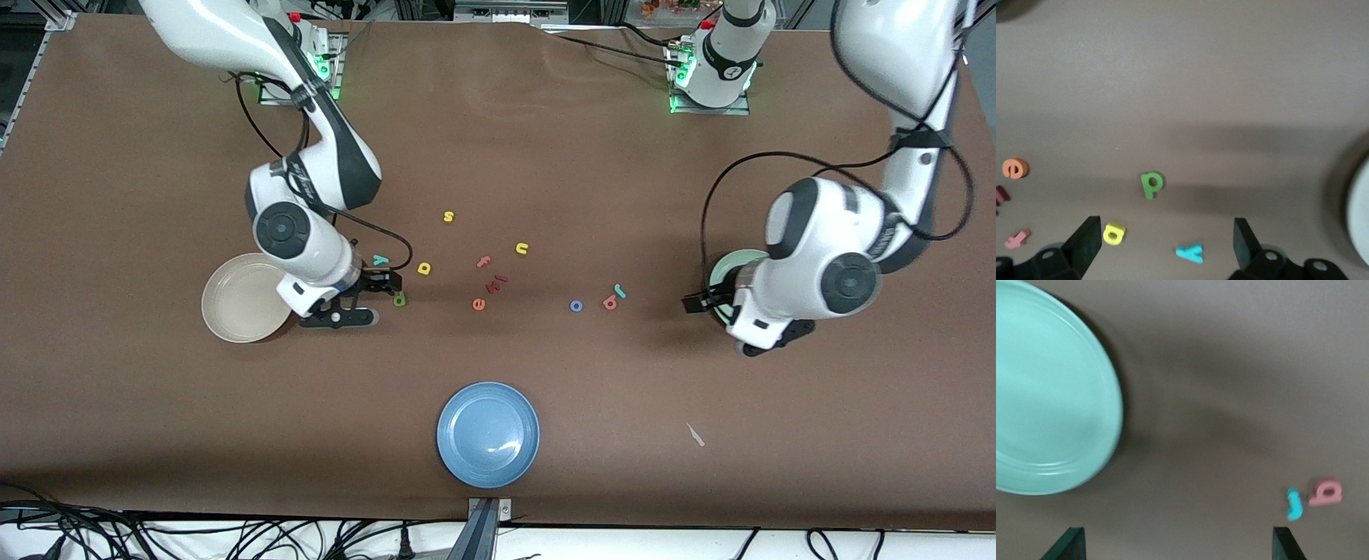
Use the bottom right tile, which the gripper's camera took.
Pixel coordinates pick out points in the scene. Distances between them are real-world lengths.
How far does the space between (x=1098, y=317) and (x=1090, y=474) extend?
14.2cm

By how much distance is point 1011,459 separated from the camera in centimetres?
32.5

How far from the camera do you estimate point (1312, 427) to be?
0.289 m

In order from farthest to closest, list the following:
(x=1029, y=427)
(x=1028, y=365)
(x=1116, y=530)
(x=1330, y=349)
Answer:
(x=1116, y=530) > (x=1029, y=427) > (x=1028, y=365) > (x=1330, y=349)

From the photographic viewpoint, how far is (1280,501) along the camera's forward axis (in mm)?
322

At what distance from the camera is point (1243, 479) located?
317mm

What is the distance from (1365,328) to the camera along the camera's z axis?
0.252 metres

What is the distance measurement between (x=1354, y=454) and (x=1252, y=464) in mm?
98

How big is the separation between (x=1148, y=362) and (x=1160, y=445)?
8.2cm

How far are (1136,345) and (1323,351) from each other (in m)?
0.162

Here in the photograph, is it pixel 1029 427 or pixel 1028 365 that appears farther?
pixel 1029 427

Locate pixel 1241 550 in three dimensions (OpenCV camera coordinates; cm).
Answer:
(6.6, 14.5, 35.1)

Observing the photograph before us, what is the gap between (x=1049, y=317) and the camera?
27.1 centimetres

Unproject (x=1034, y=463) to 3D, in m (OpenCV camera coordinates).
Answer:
(-0.147, 0.044, 0.324)

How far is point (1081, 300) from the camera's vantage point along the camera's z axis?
0.884 feet

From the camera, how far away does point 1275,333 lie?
26.2cm

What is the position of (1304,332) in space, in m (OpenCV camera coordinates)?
(0.103, -0.074, 0.259)

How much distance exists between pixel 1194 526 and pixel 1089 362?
0.202m

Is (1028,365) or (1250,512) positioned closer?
(1028,365)

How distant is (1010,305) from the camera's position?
271 mm

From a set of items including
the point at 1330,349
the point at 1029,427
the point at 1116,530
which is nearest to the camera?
the point at 1330,349

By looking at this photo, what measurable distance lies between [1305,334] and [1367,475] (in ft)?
0.506
